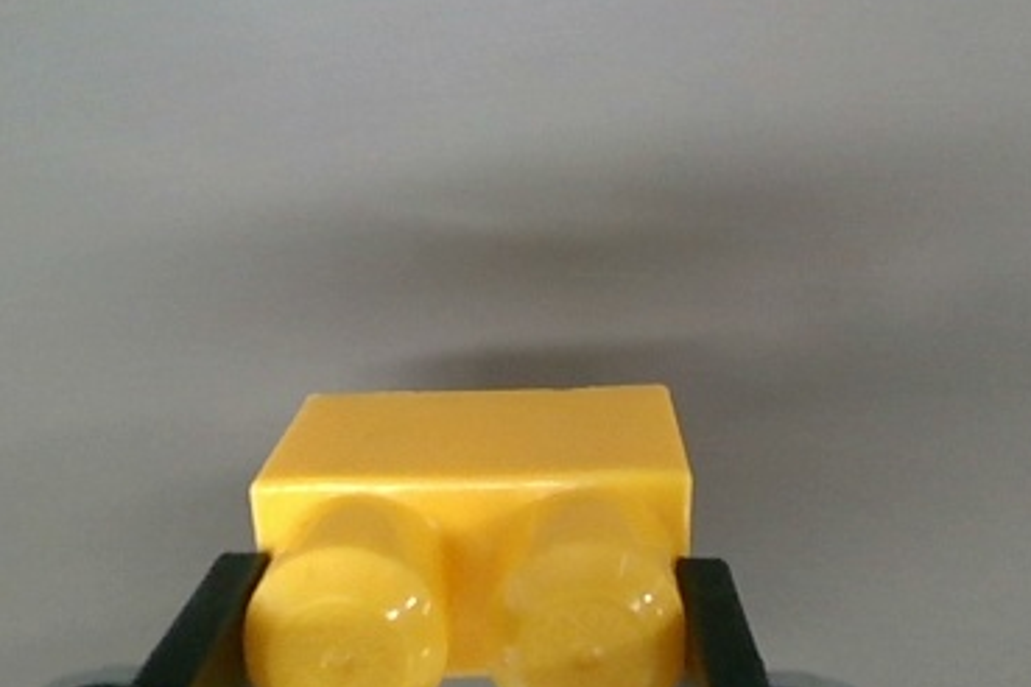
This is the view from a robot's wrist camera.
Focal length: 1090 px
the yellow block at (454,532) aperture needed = 0.055 metres
